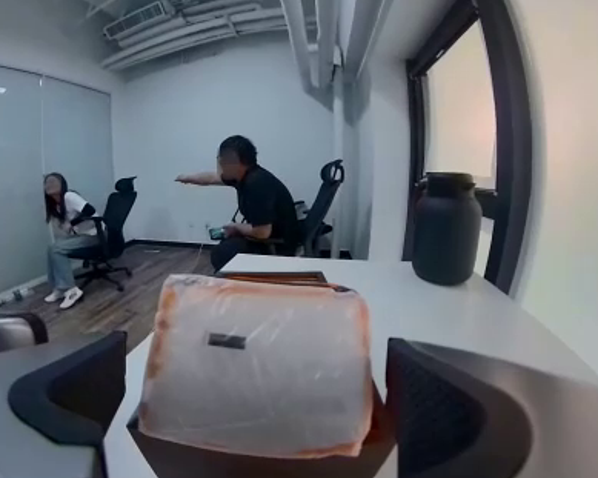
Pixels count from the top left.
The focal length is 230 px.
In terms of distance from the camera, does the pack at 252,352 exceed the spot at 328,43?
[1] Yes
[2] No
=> [2] No
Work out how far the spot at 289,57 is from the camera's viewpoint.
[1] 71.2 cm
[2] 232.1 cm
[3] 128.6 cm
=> [2] 232.1 cm
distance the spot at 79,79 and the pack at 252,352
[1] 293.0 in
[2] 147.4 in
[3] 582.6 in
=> [2] 147.4 in
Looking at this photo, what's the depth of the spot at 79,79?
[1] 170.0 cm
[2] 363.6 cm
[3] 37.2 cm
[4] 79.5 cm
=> [1] 170.0 cm
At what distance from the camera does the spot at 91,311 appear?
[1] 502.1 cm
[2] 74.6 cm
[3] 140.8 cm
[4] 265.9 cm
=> [3] 140.8 cm
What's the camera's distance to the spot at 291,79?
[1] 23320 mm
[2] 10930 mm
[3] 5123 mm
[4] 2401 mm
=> [4] 2401 mm
